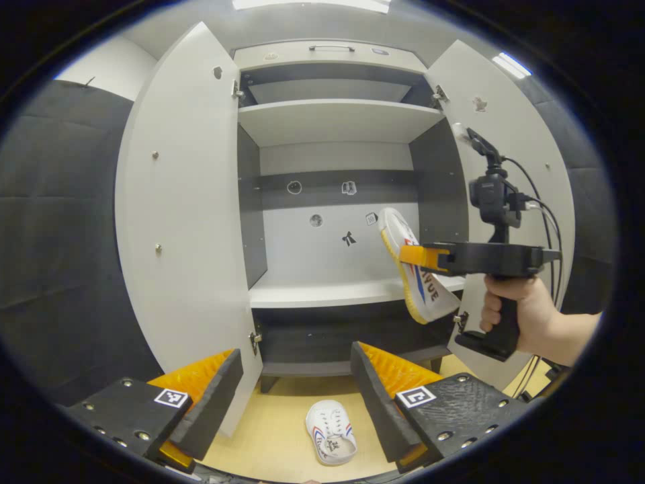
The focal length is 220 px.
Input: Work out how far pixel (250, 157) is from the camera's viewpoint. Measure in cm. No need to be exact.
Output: 40 cm
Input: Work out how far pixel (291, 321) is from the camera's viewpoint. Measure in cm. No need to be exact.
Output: 50 cm
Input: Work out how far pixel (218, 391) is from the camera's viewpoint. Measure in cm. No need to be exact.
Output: 8 cm
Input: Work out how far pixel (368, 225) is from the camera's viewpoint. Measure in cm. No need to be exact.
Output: 51 cm
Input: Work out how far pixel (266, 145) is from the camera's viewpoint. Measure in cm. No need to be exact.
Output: 47 cm
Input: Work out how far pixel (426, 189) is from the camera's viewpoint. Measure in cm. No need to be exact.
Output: 45 cm
